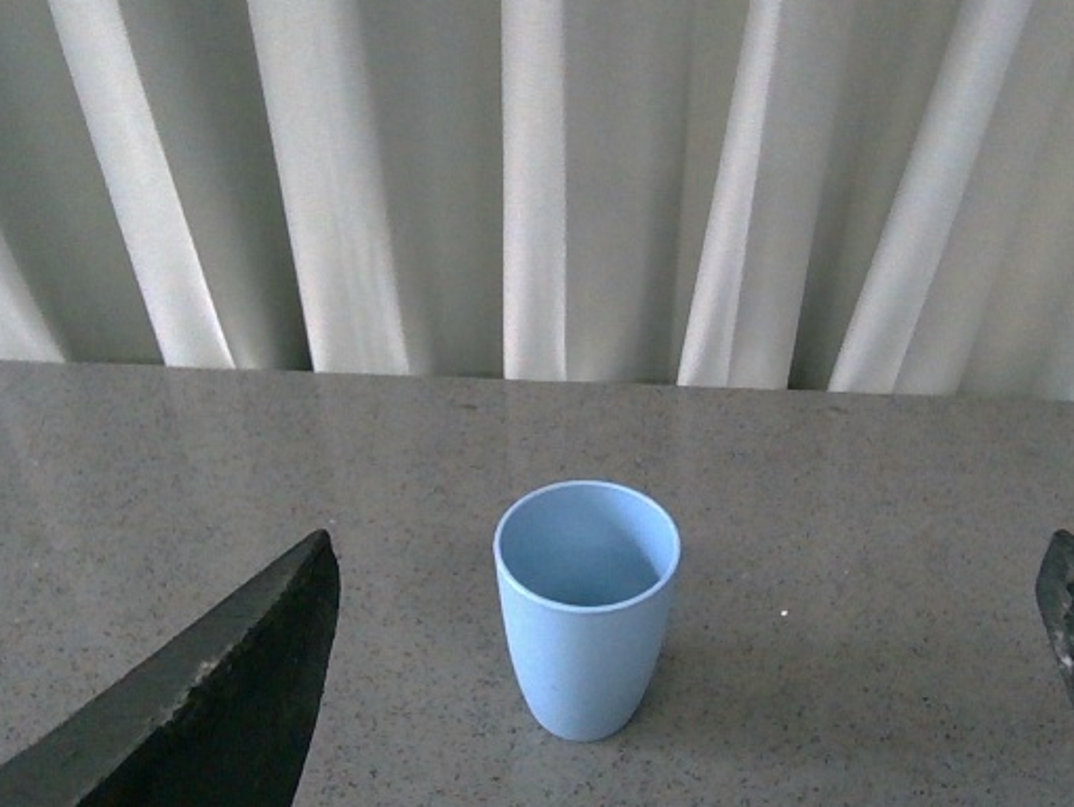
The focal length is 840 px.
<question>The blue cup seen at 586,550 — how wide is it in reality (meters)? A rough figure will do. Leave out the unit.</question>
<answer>0.07</answer>
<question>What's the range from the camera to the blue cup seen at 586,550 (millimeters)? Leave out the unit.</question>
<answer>407</answer>
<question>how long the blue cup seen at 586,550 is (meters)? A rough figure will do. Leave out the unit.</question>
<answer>0.12</answer>
